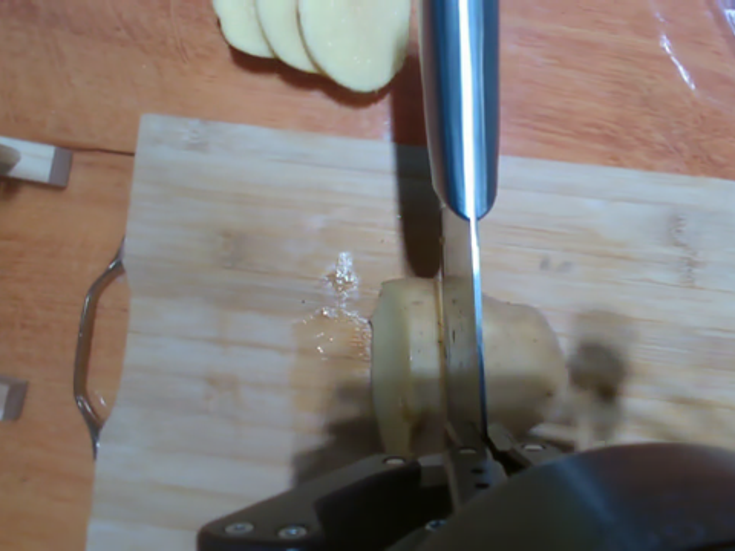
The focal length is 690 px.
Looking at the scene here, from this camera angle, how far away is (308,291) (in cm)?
34.8

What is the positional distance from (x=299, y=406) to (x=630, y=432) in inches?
6.46

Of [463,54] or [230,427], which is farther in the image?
[230,427]

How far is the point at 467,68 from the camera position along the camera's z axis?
17.6cm

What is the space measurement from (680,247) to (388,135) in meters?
0.157

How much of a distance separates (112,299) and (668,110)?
0.307 m

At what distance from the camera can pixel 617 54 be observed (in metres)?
0.365

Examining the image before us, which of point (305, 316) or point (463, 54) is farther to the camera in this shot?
point (305, 316)

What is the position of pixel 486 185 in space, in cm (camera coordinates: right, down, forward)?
(3.1, -2.3, 18.2)

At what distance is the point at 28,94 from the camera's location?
371 millimetres

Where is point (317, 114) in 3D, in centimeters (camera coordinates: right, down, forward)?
(-2.6, -8.6, 36.7)

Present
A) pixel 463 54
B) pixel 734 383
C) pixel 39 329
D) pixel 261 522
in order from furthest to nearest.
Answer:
pixel 39 329 > pixel 734 383 > pixel 463 54 > pixel 261 522

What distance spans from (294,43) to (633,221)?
18.8 cm

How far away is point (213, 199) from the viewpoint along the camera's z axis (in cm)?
35.0

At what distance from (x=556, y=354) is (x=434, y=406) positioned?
0.065 m

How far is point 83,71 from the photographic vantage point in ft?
1.218

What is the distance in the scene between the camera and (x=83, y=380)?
364mm

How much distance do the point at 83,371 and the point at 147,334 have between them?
46 mm

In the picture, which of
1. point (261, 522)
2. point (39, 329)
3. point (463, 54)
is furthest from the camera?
point (39, 329)

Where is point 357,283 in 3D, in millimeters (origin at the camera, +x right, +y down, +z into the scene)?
(-5, 4, 348)

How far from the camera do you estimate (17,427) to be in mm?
366

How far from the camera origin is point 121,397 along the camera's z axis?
34.9 centimetres

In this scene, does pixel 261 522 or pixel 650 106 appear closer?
pixel 261 522
